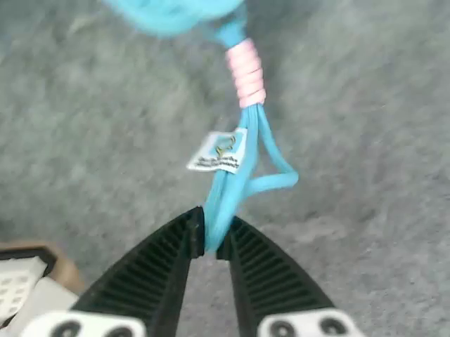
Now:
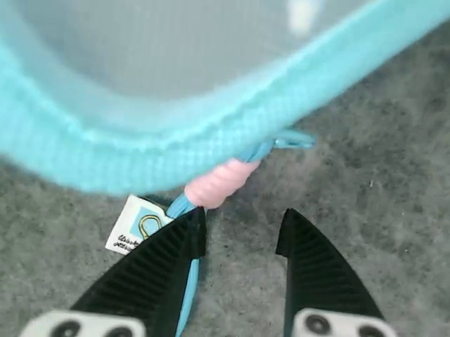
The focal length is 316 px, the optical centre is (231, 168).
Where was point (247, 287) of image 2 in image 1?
[124, 187]
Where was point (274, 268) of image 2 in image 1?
[147, 177]
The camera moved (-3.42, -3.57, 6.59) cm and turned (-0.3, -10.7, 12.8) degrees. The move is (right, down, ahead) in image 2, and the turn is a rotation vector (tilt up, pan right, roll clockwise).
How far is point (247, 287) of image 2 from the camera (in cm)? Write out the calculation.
Match in image 1: (124, 187)
Lens distortion: small
With the camera's turn undone = (124, 187) rotated by (0.3, 10.7, -12.8) degrees = (192, 200)
Parallax in y = 200 - 287 = -87 px
Pixels from centre = 200 - 168 = 32 px
Depth = (focal length * move down - pixels from centre * move ahead) / parallax = (316 * (-3.57) - 32 * 6.59) / (-87) = (-1128.12 - 210.88) / (-87) = -1339 / (-87) = 15.4 cm
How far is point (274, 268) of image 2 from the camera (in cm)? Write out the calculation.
Match in image 1: (147, 177)
Lens distortion: small
With the camera's turn undone = (147, 177) rotated by (0.3, 10.7, -12.8) degrees = (211, 186)
Parallax in y = 186 - 268 = -82 px
Pixels from centre = 186 - 168 = 18 px
Depth = (focal length * move down - pixels from centre * move ahead) / parallax = (316 * (-3.57) - 18 * 6.59) / (-82) = (-1128.12 - 118.62) / (-82) = -1246.74 / (-82) = 15.2 cm
